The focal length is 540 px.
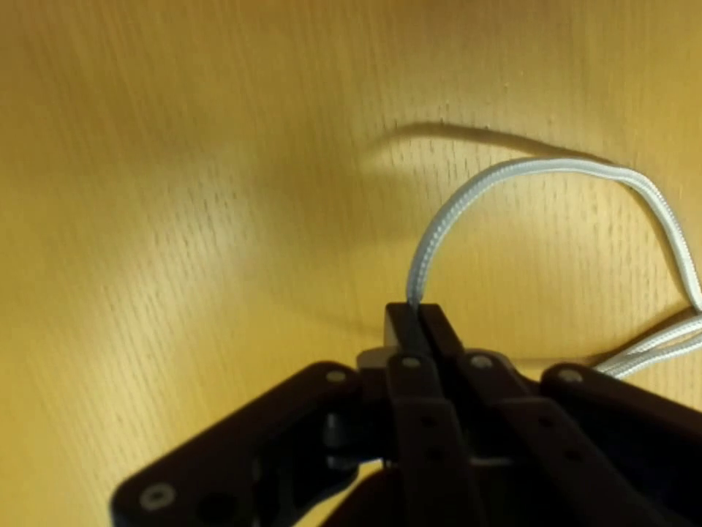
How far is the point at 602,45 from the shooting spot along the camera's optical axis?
23.1 centimetres

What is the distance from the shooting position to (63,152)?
0.727 feet

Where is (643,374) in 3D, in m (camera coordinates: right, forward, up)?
(0.152, 0.290, -0.058)

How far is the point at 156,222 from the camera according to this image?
23.6 centimetres

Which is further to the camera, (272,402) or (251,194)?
(251,194)

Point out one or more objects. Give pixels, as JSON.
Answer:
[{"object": "white braided rope", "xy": [550, 165]}]

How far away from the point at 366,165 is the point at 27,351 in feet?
0.610

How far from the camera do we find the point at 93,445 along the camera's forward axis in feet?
0.901

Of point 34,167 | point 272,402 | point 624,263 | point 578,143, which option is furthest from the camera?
point 624,263

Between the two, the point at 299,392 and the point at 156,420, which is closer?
the point at 299,392

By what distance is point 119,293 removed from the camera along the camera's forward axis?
246 millimetres

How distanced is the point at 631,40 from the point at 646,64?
0.042 ft

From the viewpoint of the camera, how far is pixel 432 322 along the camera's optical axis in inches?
6.02

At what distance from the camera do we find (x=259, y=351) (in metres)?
0.263

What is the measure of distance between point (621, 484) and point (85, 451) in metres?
0.274

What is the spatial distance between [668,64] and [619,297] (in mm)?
108

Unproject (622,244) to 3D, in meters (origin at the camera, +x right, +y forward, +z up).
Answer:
(0.129, 0.264, 0.009)

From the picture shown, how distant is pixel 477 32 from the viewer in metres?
0.224
